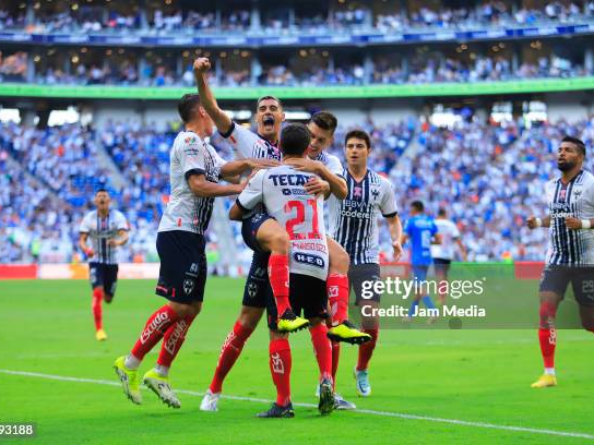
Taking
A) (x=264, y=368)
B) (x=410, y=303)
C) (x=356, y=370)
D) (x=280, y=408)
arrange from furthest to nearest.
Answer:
(x=410, y=303) → (x=264, y=368) → (x=356, y=370) → (x=280, y=408)

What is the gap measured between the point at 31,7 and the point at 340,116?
68.3ft

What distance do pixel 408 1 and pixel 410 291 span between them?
44444mm

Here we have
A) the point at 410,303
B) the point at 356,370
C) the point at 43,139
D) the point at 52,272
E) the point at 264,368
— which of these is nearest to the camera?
the point at 356,370

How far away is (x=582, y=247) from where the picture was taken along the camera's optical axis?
40.2 feet

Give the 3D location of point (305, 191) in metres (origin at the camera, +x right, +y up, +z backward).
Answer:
(0.07, 0.28, -8.90)

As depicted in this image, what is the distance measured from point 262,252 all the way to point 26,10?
2286 inches

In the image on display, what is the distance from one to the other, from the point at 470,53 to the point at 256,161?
54720mm

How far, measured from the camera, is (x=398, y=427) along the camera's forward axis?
8383 mm

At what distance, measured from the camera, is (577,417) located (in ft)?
29.4

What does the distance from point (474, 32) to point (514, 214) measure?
1630cm

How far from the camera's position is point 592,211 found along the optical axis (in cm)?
1224

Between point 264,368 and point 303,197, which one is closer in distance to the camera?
point 303,197

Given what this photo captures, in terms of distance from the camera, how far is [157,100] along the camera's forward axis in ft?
209

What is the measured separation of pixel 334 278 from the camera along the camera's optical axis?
30.5 feet

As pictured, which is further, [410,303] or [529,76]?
[529,76]

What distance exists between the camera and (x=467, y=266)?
1086 inches

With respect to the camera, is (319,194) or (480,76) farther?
(480,76)

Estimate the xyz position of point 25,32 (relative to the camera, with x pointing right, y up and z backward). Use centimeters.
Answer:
(-1668, 1171, -6095)

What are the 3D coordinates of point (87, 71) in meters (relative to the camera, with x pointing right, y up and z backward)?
(-13.28, 9.61, -63.01)

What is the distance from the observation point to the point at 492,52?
2417 inches

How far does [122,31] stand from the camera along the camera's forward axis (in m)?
62.7

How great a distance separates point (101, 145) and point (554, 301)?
48.4 meters
